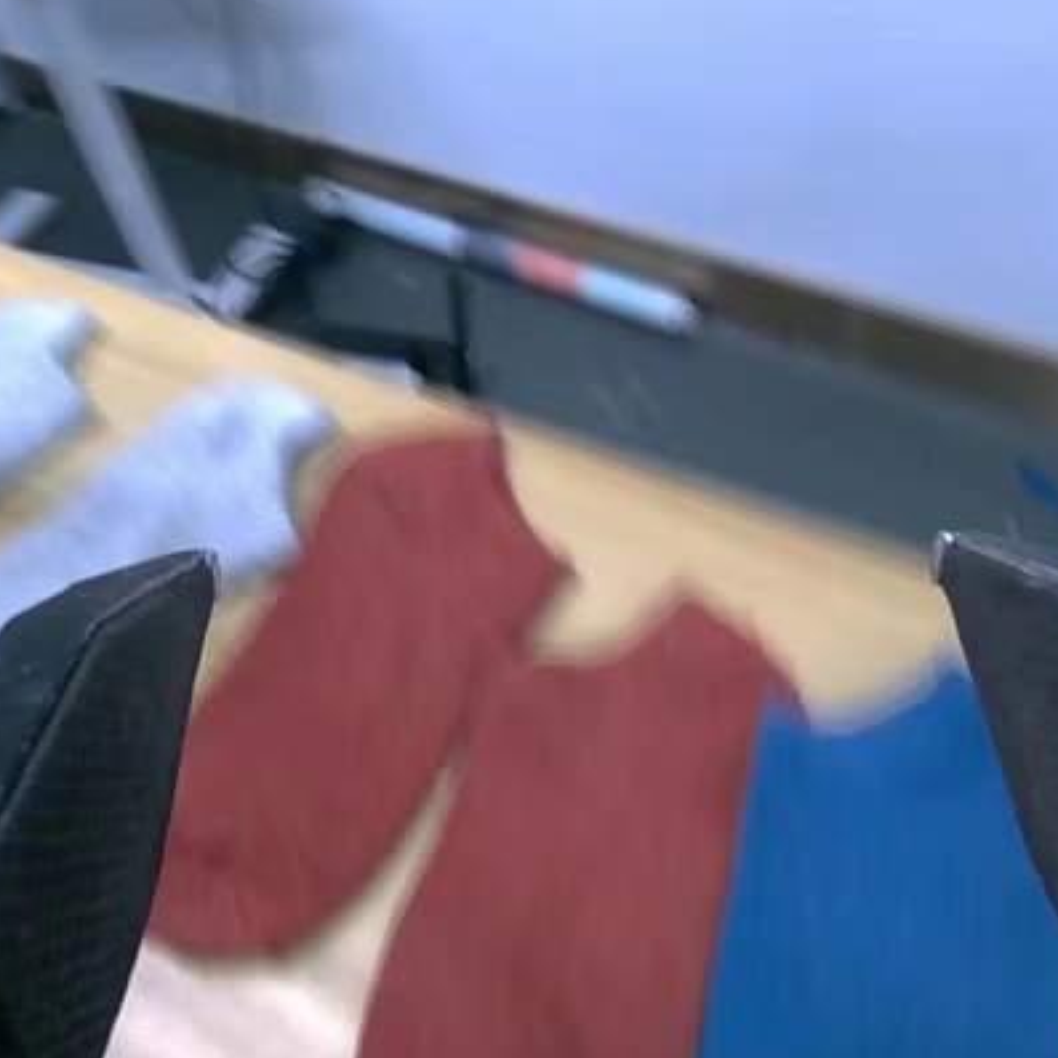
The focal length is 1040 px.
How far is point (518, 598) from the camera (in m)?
0.326
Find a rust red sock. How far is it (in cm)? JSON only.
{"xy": [321, 736], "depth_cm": 29.4}
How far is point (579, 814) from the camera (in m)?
0.282
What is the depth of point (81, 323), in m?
0.426
